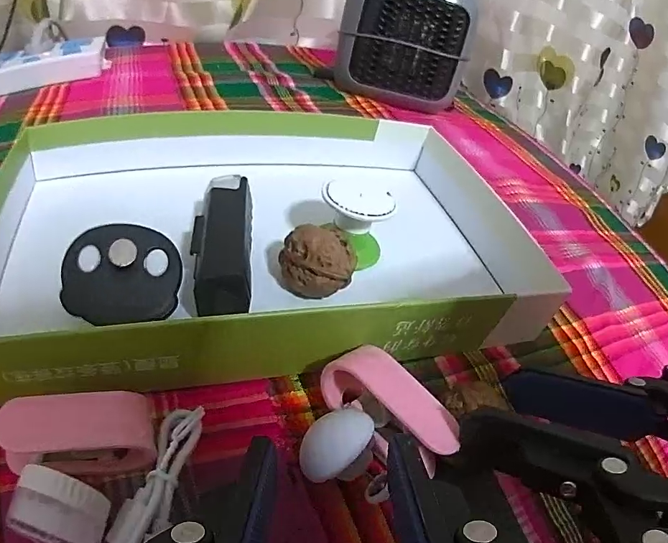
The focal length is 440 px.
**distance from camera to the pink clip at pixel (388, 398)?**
127 millimeters

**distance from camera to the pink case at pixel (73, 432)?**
96 millimeters

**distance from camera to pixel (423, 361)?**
171 millimeters

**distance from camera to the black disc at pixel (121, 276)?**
145 millimeters

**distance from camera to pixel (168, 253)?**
157 millimeters

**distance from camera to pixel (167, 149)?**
224 millimeters

